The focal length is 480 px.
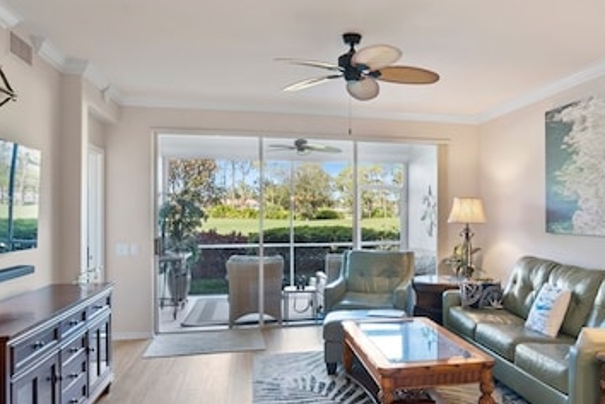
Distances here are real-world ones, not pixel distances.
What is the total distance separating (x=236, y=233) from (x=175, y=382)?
86.3 inches

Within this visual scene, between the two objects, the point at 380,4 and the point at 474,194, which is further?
the point at 474,194

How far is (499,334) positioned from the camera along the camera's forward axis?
11.5 feet

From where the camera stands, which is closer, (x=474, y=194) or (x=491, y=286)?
(x=491, y=286)

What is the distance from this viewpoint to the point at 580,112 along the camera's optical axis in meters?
4.01

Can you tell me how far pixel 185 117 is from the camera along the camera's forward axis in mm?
5712

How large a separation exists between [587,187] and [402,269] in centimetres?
208

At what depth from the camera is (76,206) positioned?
4.35 metres

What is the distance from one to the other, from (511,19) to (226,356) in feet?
12.7

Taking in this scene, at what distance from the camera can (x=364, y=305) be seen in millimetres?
4681

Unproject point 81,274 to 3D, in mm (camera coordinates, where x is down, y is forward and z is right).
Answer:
(633, 4386, -1861)

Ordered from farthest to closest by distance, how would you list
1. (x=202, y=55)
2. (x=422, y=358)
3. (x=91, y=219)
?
1. (x=91, y=219)
2. (x=202, y=55)
3. (x=422, y=358)

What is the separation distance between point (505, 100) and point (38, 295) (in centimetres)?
475

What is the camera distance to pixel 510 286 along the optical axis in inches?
177

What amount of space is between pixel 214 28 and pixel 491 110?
12.0 feet

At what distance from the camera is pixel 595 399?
2.52 meters

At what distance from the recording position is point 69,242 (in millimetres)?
4321

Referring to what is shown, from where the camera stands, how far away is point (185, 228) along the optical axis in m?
5.94

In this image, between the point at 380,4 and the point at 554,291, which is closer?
the point at 380,4

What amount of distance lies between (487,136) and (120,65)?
420 centimetres

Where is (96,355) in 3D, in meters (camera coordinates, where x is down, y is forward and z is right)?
(1.10, 3.60, -1.44)

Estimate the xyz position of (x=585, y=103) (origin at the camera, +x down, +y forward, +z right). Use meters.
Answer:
(-0.87, 3.95, 2.50)

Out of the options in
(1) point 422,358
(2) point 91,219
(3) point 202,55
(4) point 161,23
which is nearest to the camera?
(1) point 422,358
